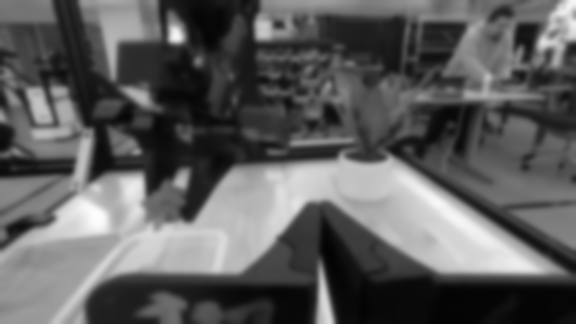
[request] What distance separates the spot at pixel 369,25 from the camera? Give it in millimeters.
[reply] 3562 mm
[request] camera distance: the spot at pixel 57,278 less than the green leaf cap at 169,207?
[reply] no
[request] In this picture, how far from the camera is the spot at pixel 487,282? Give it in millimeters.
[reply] 34 mm
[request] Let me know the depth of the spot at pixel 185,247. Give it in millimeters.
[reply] 388 mm
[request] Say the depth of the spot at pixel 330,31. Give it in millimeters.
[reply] 3551 mm
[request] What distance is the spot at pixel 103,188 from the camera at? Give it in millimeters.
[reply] 576 mm
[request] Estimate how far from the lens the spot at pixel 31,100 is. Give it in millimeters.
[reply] 3377 mm
